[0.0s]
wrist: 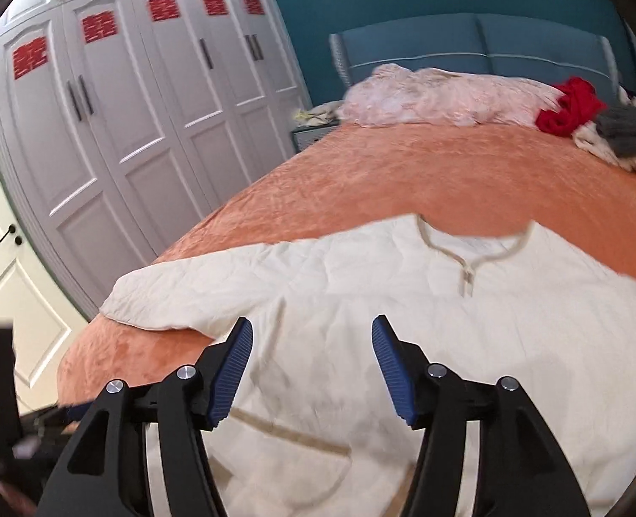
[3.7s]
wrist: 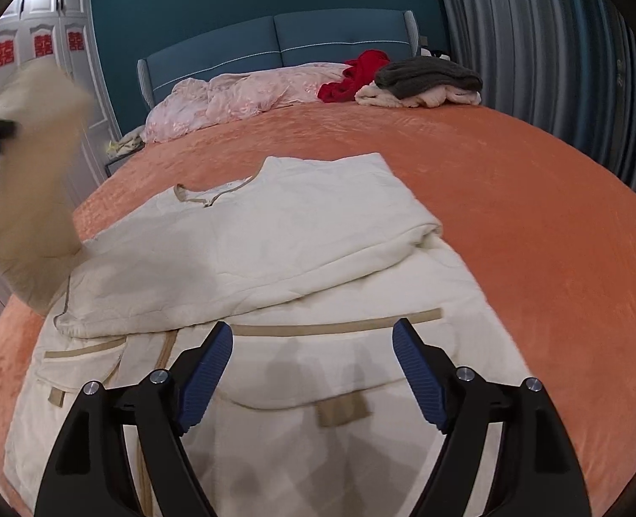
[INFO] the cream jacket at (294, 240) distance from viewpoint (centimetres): 25.4
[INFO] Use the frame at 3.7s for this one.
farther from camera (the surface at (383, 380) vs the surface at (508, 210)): surface at (508, 210)
